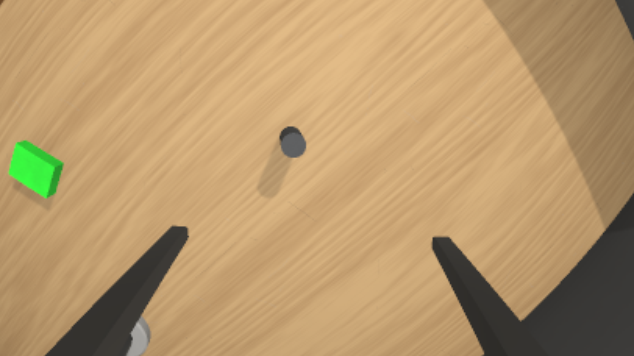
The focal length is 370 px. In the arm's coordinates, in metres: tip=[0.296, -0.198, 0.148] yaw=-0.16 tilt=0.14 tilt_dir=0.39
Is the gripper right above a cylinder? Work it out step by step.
Cylinder: pixel (292, 142)
Going straight down, the gripper lands at: (286, 147)
Gap right in the image ≈ 0.006 m
Gap up in the image ≈ 0.005 m
Image right, in the arm's axes = (cos(yaw), sin(yaw)) = (cos(-0.16), sin(-0.16)) = (0.987, -0.159)
Image up, in the arm's axes = (-sin(yaw), cos(yaw)) = (0.159, 0.987)
Move = gap right × image right + gap up × image up = 0.006 × (0.987, -0.159) + 0.005 × (0.159, 0.987) = (0.007, 0.004) m
New position = tip + move = (0.296, -0.198) + (0.007, 0.004) = (0.303, -0.194) m
Length of the move = √(0.007² + 0.004²) = 0.008 m
Lined up (within 0.02 m)? 0.008 < 0.02, so yes
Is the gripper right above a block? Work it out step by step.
Block: pixel (35, 169)
Going straight down, the gripper lands at: (286, 147)
Gap right in the image ≈ -0.318 m
Gap up in the image ≈ -0.038 m
Image right, in the arm's axes = (cos(yaw), sin(yaw)) = (cos(-0.16), sin(-0.16)) = (0.987, -0.159)
Image up, in the arm's axes = (-sin(yaw), cos(yaw)) = (0.159, 0.987)
Move = gap right × image right + gap up × image up = -0.318 × (0.987, -0.159) + (-0.038) × (0.159, 0.987) = (-0.320, 0.013) m
New position = tip + move = (0.296, -0.198) + (-0.320, 0.013) = (-0.024, -0.185) m
Length of the move = √((-0.320)² + 0.013²) = 0.320 m
Lined up (within 0.02 m)? 0.320 ≥ 0.02, so no
